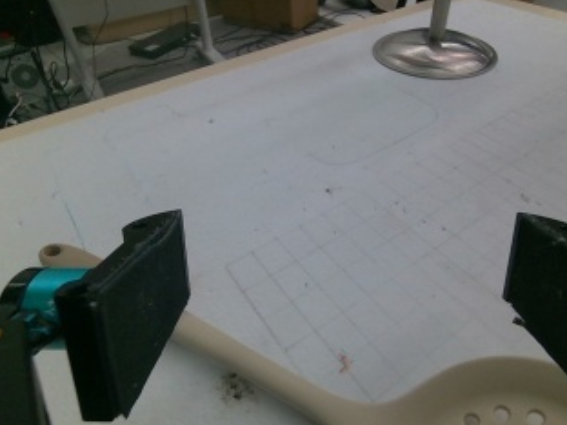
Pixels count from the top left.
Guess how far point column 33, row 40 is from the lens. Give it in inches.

approximately 88.3 in

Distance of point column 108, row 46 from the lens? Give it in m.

approximately 2.279 m

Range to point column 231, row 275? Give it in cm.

approximately 25.2 cm

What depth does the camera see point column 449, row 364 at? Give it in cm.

approximately 19.8 cm

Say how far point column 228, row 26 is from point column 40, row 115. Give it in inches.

approximately 51.5 in

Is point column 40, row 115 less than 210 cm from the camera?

yes

